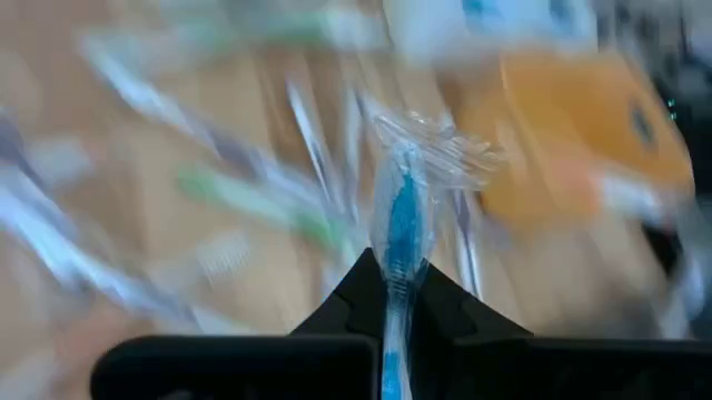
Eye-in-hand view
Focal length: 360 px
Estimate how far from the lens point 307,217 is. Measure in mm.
I'd say 247 mm.
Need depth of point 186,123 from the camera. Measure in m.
Somewhere near 0.242 m.
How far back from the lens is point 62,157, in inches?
8.2 in or so.
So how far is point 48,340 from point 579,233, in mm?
Close to 421 mm.
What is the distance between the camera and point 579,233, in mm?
361 mm or so.
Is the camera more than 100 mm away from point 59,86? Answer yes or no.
yes
